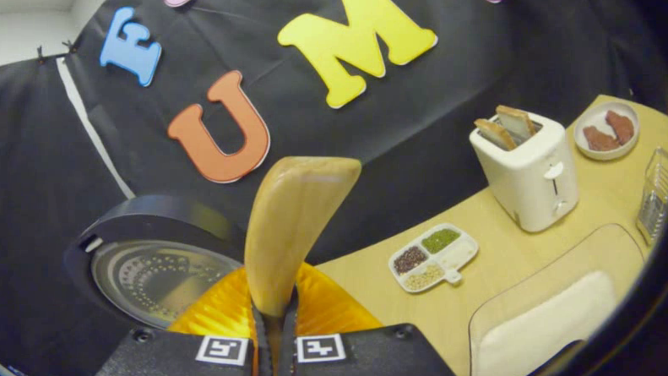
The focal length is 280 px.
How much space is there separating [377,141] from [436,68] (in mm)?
278

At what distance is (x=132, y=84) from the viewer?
65.0 centimetres

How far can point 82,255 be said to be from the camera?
22.9cm

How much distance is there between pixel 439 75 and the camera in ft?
2.052

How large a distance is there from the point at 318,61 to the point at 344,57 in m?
0.071

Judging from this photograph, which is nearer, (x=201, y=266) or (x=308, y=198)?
(x=308, y=198)

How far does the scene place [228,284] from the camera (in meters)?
0.113

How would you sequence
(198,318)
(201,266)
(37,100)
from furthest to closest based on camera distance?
(37,100)
(201,266)
(198,318)

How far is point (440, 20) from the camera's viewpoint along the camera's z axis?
1.853 feet

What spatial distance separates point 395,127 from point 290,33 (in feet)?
1.345

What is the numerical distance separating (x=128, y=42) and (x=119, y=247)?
2.842 feet

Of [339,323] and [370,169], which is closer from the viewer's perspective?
[339,323]

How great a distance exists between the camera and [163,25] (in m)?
0.601

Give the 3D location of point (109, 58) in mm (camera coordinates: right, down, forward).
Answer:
(-782, -516, 612)

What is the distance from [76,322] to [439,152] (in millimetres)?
1274

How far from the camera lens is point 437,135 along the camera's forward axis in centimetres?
68.0

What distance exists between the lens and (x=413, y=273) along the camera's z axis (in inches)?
19.30

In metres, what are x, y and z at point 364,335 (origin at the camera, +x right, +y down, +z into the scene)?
(0.013, 0.055, 0.078)

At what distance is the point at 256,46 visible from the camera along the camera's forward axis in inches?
25.26

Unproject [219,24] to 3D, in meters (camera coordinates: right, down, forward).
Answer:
(-0.317, -0.553, 0.614)

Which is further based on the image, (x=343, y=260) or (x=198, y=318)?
(x=343, y=260)

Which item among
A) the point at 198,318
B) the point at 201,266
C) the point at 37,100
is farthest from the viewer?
the point at 37,100

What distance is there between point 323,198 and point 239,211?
0.739 meters
